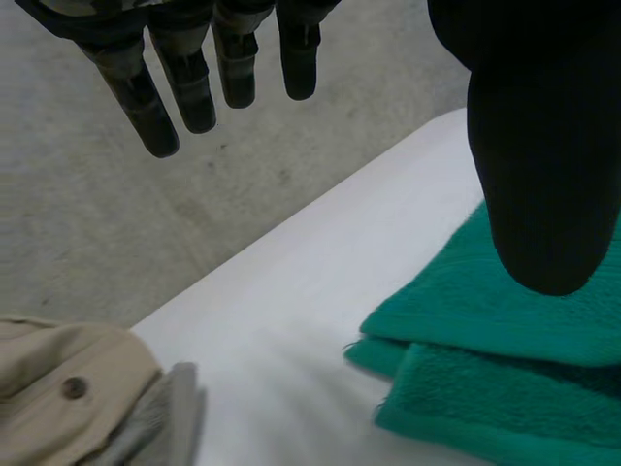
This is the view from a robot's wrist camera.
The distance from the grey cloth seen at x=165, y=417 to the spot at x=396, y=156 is 59.4 cm.
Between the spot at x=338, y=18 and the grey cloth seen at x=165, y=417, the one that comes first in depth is the grey cloth seen at x=165, y=417.
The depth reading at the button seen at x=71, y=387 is 26.6 cm.
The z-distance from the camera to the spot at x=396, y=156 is 72.6 cm.
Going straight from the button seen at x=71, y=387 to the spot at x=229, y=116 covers 49.5 cm.
